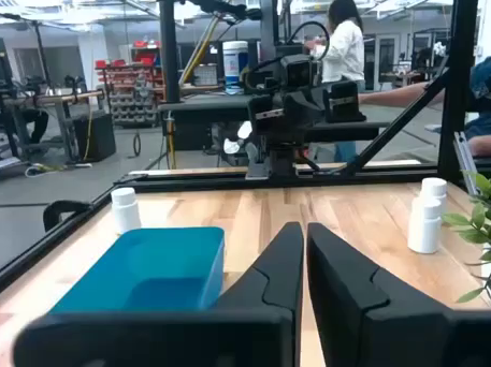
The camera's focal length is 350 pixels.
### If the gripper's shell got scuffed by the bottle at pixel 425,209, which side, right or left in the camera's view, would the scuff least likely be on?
left

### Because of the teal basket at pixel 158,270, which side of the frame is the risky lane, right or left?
left

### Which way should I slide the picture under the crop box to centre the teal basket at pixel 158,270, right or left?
right

